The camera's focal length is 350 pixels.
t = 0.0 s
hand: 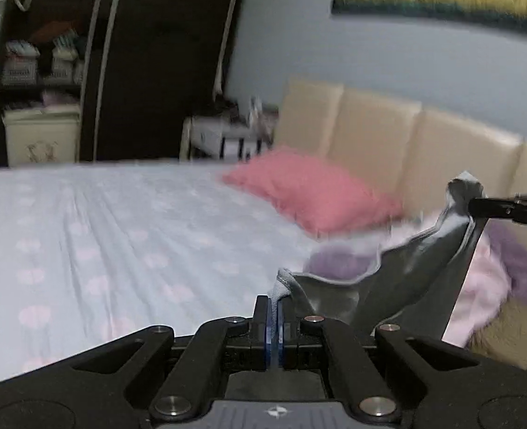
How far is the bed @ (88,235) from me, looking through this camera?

91.5 cm

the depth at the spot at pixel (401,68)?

150.5 cm

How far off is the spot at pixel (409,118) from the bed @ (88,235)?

132.3 cm

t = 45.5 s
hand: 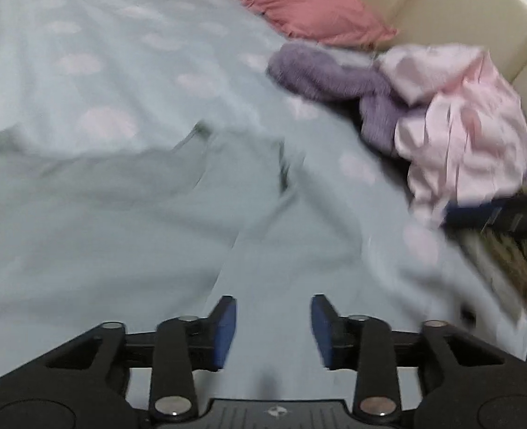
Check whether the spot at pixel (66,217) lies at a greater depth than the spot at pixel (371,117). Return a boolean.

false

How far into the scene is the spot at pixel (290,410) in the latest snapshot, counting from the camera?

6.0 cm

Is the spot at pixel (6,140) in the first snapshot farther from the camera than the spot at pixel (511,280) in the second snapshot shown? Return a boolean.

true

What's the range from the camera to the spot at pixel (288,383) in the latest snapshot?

25.2 cm

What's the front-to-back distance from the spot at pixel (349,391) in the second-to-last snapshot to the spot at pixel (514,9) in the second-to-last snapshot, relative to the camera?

91.8 cm

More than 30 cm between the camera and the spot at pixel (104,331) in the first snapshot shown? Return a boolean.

true

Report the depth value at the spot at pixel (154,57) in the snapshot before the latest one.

232.6 cm

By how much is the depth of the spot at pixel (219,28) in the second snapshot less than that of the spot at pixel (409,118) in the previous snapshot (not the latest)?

69.7 cm

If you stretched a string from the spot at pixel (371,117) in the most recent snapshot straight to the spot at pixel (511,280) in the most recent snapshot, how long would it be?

35.5 cm

